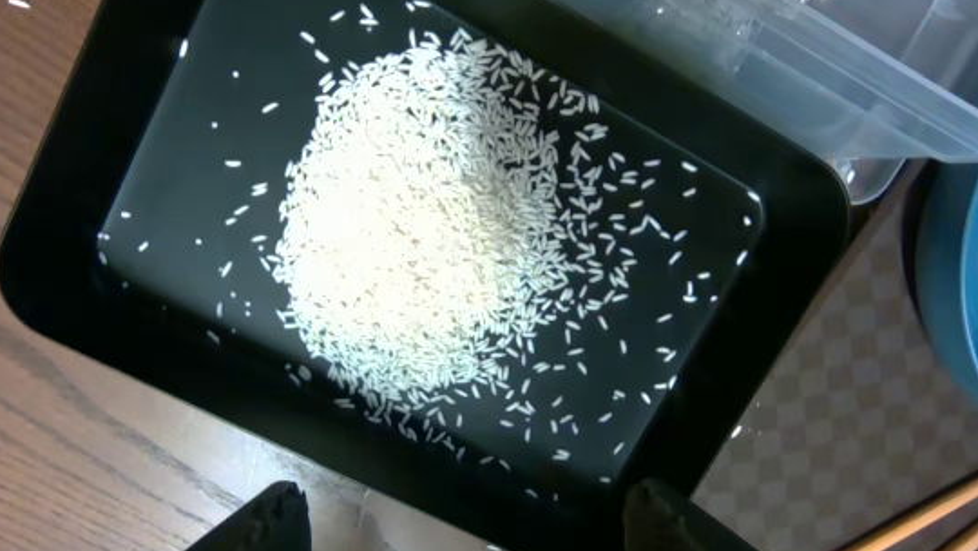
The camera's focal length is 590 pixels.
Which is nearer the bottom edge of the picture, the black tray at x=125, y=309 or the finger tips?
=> the finger tips
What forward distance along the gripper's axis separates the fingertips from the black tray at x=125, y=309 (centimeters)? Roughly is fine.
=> 15 cm
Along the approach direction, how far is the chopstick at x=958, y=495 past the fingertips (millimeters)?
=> 142 mm
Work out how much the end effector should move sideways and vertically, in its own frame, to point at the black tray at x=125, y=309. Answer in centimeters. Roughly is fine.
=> left: 14 cm, then down: 4 cm
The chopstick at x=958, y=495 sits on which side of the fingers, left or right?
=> right
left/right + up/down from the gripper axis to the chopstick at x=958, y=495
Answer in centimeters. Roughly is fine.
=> right: 24 cm, then down: 13 cm
